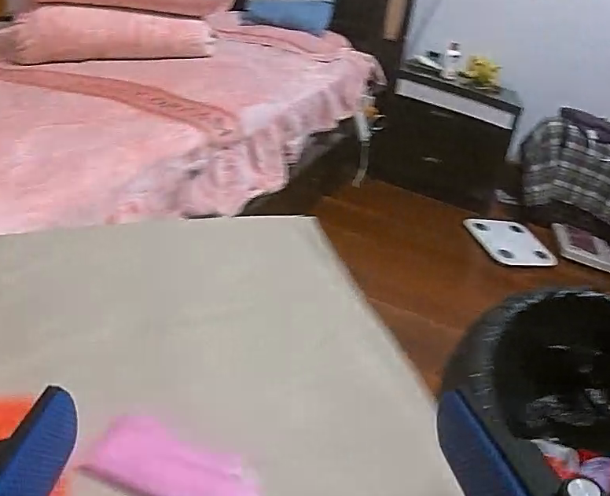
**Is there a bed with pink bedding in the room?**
Yes, there is a bed with pink bedding at the upper left.

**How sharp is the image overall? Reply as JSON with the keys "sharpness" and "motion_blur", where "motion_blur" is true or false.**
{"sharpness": "soft", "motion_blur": true}

**Taking depth into account, what's the distance between the spot at pixel 60,80 and the worktop seen at 97,299?**
0.916 m

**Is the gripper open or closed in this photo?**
Wide open

**Estimate how far from the lens the worktop seen at 97,299 is.**
0.337 m

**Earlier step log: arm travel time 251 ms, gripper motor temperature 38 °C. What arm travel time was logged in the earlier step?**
The logged arm travel time was 251 ms.

**For this image, is the spot at pixel 321,191 less than 0.74 m away from the camera? Return a boolean.**
false

**What's the z-distance of the spot at pixel 332,382 from the camera?**
0.313 m

